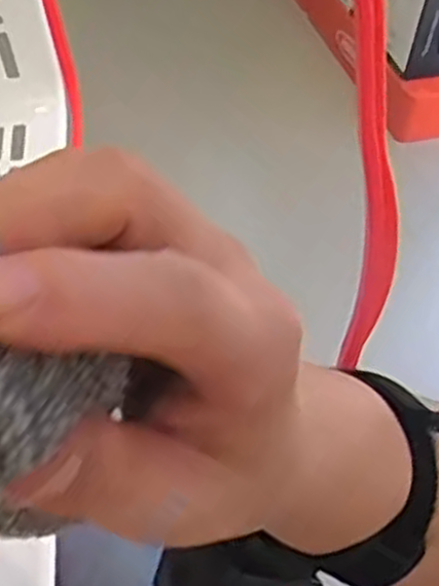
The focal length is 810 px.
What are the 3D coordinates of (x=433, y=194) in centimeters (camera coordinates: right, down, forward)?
(41.2, -18.9, 153.2)

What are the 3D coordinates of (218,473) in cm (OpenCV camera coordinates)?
(0.0, 3.9, 18.2)

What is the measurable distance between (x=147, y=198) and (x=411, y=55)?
1.555 meters

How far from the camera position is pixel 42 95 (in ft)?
1.892

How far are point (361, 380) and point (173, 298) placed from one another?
16.0 centimetres

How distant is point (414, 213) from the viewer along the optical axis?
1.503 meters

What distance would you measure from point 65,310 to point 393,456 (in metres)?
0.170

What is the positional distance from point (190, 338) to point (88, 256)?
0.023 metres

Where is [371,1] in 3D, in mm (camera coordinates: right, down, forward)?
(41, -79, 212)

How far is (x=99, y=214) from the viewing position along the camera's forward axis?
148 millimetres

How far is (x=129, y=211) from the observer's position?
5.97 inches

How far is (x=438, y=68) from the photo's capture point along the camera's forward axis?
161.4 cm

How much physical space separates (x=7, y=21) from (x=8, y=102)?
6.1cm

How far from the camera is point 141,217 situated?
153 millimetres

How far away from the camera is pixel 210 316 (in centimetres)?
14.5

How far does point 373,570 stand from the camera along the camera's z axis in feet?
0.929

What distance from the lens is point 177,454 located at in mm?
177
